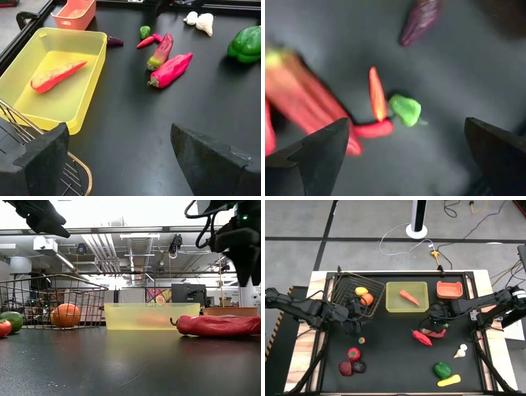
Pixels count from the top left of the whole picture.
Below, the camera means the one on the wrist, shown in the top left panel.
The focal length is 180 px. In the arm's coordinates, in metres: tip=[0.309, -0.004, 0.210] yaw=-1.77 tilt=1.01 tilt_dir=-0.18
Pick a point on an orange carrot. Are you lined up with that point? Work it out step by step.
Orange carrot: at (57, 76)
Spot straight below the gripper: (116, 195)
Offset right in the image ≈ -0.127 m
Offset up in the image ≈ 0.239 m
Image right, in the arm's axes = (cos(yaw), sin(yaw)) = (cos(-1.77), sin(-1.77)) = (-0.198, -0.980)
Image up, in the arm's axes = (-sin(yaw), cos(yaw)) = (0.980, -0.198)
Move = offset right × image right + offset up × image up = -0.127 × (-0.198, -0.980) + 0.239 × (0.980, -0.198) = (0.259, 0.077) m
Target = tip + move = (0.309, -0.004) + (0.259, 0.077) = (0.568, 0.073) m
Length of the move = √(0.259² + 0.077²) = 0.270 m
Lined up (within 0.02 m)? 0.270 ≥ 0.02, so no
